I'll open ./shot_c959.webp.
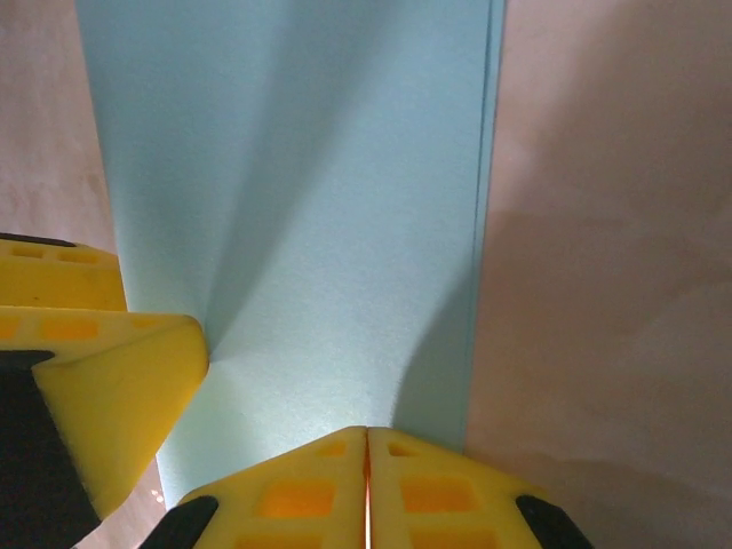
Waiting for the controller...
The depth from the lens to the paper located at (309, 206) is 8.9 centimeters.
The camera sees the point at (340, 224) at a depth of 8.5 centimeters.
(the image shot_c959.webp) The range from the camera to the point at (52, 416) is 7.4 centimeters.
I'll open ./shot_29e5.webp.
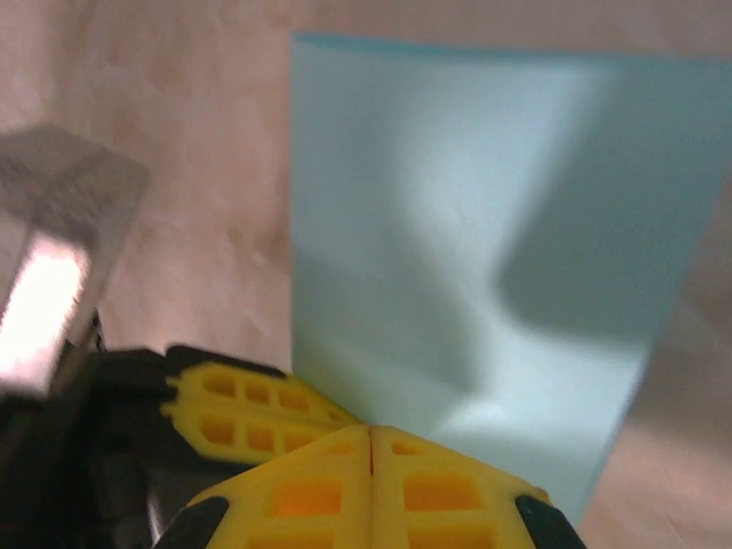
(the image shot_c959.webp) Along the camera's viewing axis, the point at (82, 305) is 12.4 centimeters out.
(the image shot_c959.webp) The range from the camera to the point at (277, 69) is 8.5 centimeters.
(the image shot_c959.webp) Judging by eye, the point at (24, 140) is 18.2 centimeters from the camera.
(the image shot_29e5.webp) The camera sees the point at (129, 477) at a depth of 10.3 centimeters.
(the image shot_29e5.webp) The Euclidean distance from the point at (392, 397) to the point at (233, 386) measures 4.9 centimeters.
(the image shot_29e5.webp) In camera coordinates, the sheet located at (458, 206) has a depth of 11.6 centimeters.
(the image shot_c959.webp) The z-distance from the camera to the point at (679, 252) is 5.3 centimeters.
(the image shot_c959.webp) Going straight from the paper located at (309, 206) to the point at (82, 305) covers 7.9 centimeters.
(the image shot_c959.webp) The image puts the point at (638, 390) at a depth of 6.0 centimeters.
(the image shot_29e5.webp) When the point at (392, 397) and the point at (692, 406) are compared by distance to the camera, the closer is the point at (692, 406).
